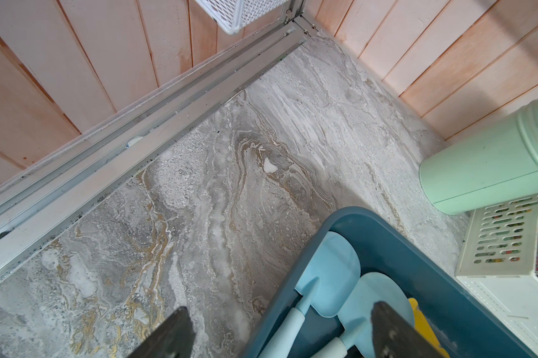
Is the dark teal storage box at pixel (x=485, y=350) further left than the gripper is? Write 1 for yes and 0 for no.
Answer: 0
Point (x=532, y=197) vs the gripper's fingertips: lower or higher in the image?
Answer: Higher
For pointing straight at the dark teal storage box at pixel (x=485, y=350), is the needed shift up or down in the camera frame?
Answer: Down
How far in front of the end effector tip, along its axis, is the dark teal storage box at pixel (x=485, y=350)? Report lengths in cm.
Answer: 7.6 centimeters
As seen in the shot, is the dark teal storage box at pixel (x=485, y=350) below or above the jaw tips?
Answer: Below
